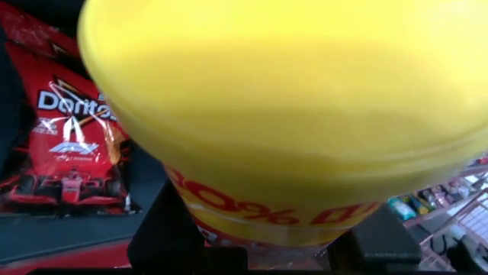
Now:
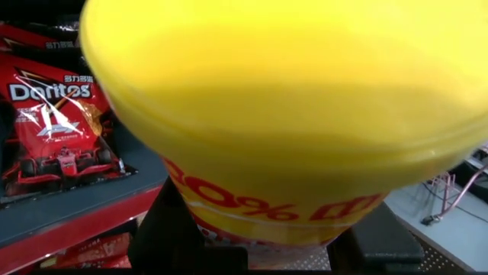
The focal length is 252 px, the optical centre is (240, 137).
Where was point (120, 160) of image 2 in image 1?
[128, 195]
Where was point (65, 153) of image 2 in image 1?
[73, 176]
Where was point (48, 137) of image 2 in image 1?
[60, 154]
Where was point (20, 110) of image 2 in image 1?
[42, 119]
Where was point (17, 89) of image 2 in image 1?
[47, 97]
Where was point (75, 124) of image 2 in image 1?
[93, 147]
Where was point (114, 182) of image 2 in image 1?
[115, 219]
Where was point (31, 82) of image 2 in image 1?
[64, 93]
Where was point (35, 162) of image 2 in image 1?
[36, 179]
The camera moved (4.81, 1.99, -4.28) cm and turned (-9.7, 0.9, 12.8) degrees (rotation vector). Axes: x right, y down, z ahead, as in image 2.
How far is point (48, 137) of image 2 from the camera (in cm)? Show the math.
Same point in image 1: (60, 154)
Lens distortion: small
Corrected for the turn = (60, 154) rotated by (9.7, -0.9, -12.8) degrees = (59, 152)
Disparity in y = 152 − 137 = 15 px
Pixels from centre = 152 − 137 = 15 px
Depth = (focal length × move down − pixels from centre × move ahead) / disparity = (252 × 1.99 − 15 × (-4.28)) / 15 = (501.48 − (-64.2)) / 15 = 565.68 / 15 = 37.7 cm
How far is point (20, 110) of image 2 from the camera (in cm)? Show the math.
Same point in image 1: (42, 119)
Lens distortion: small
Corrected for the turn = (42, 119) rotated by (9.7, -0.9, -12.8) degrees = (29, 122)
Disparity in y = 122 − 110 = 12 px
Pixels from centre = 122 − 137 = -15 px
Depth = (focal length × move down − pixels from centre × move ahead) / disparity = (252 × 1.99 − (-15) × (-4.28)) / 12 = (501.48 − 64.2) / 12 = 437.28 / 12 = 36.4 cm
